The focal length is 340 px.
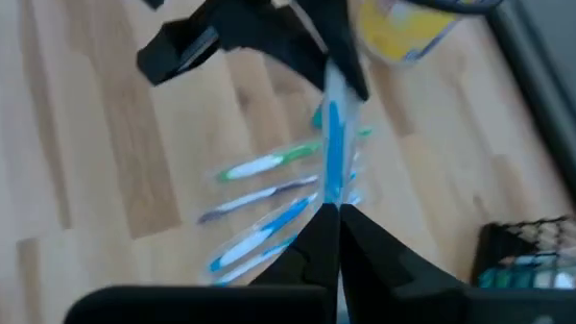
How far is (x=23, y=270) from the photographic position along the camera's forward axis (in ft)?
0.991

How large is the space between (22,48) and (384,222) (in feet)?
1.381

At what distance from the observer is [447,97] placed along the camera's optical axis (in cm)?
45.0

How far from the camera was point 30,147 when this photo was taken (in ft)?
1.082

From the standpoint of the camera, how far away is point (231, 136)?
1.223ft

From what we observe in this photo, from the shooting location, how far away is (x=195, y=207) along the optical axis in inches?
13.58

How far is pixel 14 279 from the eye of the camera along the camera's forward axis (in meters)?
0.299

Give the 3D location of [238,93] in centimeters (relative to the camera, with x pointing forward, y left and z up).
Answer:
(38.9, 5.6, 7.8)

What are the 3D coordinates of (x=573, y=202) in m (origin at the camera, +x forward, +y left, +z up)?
(0.444, -0.394, -0.056)

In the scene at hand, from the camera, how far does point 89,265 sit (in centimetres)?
31.3

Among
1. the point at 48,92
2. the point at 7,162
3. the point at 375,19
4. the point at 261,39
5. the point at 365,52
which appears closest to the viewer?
the point at 261,39

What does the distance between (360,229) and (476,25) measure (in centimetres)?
54.5

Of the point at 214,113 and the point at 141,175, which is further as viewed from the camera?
the point at 214,113

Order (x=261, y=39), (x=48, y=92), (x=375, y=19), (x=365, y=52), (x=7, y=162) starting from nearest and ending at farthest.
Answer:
(x=261, y=39) → (x=7, y=162) → (x=48, y=92) → (x=375, y=19) → (x=365, y=52)

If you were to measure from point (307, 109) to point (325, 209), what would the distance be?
31.2 cm

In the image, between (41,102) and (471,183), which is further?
(471,183)

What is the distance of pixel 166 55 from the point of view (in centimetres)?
19.1

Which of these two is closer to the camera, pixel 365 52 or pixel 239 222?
pixel 239 222

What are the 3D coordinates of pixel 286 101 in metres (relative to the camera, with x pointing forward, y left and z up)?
(0.398, 0.001, 0.071)

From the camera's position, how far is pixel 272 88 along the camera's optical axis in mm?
400

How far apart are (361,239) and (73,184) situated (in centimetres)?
33.2

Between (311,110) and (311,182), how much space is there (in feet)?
0.290

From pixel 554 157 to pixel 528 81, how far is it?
0.114 metres
